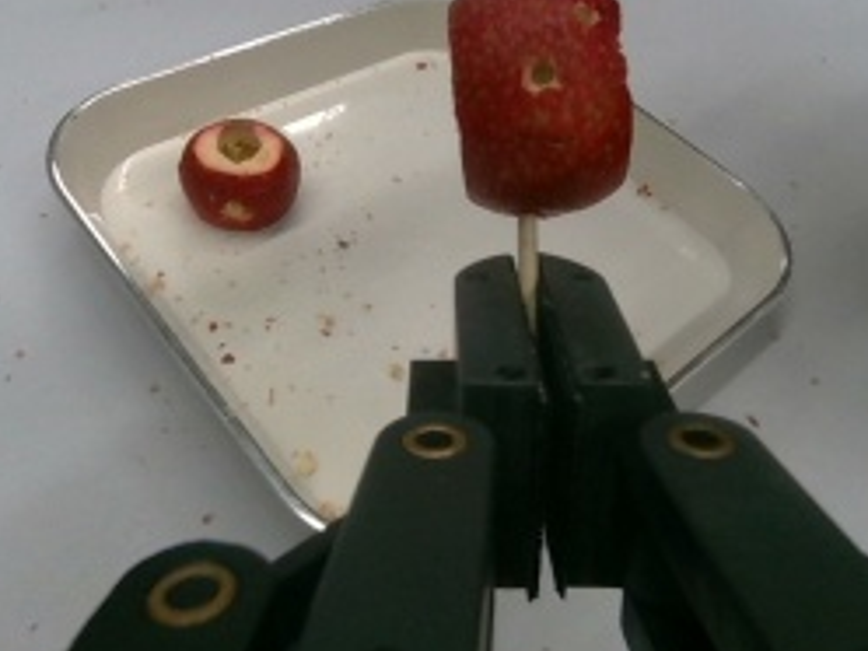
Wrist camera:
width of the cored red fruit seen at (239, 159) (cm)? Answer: 2.9 cm.
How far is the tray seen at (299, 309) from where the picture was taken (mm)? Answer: 180 mm.
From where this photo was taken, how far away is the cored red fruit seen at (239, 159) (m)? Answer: 0.191 m.
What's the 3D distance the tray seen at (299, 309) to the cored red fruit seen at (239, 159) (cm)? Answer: 4.3 cm.
